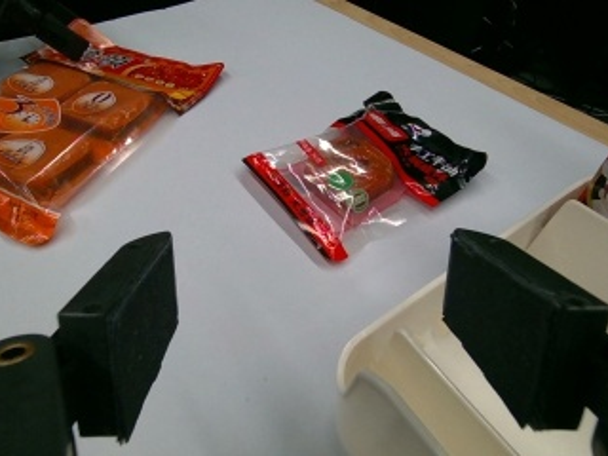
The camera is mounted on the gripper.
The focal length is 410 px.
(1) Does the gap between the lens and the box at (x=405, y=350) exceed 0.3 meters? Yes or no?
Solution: no
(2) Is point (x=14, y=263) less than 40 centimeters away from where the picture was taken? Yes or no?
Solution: yes
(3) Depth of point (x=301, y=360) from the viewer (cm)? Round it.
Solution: 22 centimeters
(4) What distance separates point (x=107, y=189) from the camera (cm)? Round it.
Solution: 29 centimeters
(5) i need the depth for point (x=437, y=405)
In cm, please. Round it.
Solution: 15 centimeters
